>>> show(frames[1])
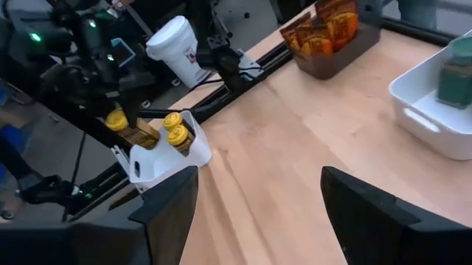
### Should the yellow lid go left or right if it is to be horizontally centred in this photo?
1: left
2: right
2

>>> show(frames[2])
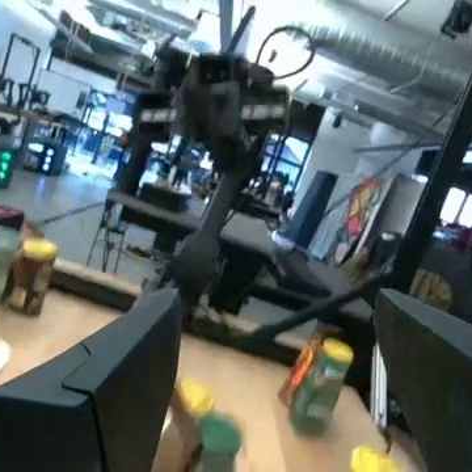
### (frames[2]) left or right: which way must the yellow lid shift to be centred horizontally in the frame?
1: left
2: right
1

